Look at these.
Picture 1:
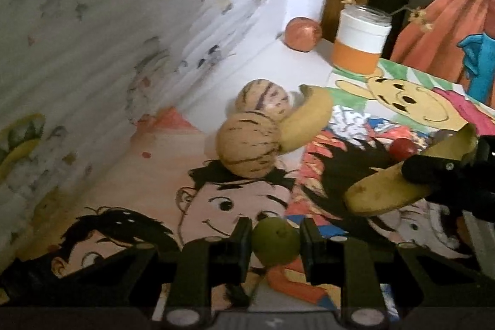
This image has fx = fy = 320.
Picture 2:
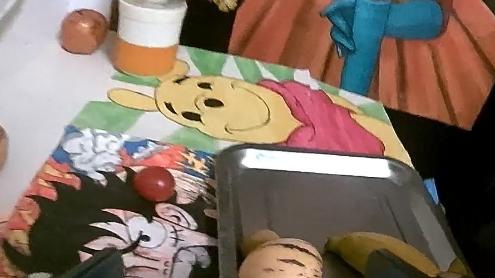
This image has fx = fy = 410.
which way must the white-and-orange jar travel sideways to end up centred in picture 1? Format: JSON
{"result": "left"}
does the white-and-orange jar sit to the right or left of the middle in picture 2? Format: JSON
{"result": "left"}
